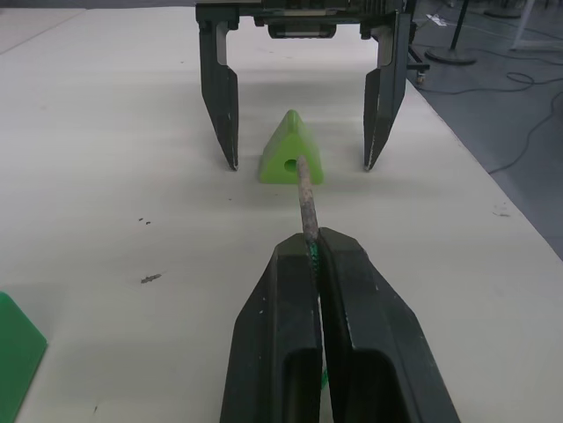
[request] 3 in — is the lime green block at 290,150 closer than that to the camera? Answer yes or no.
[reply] No.
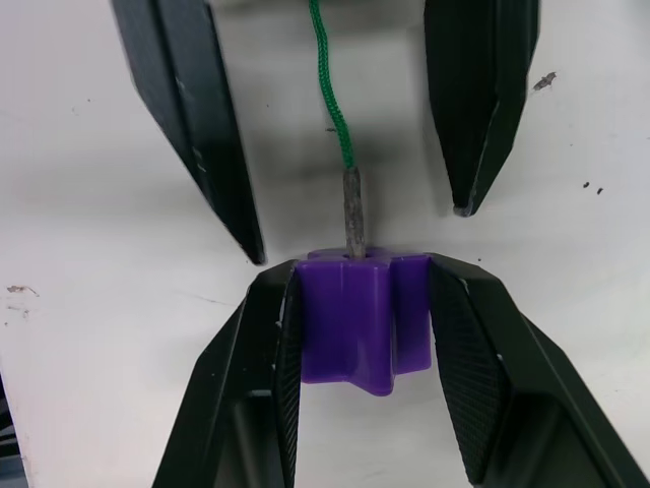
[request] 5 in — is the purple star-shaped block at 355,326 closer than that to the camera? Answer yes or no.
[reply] Yes.
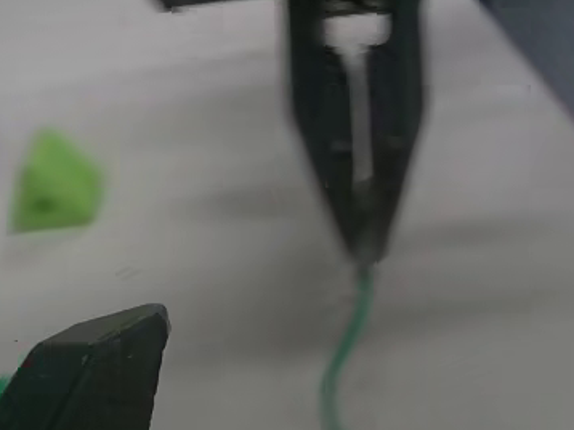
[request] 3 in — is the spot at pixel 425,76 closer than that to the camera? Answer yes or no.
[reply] No.
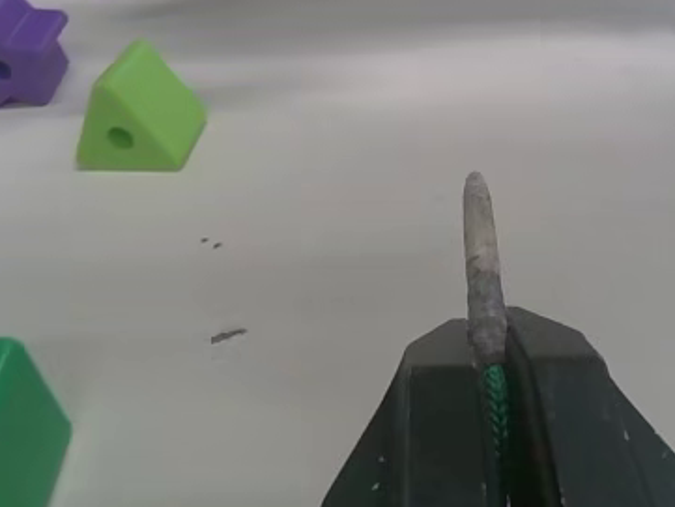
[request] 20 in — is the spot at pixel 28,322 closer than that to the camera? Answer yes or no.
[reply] Yes.
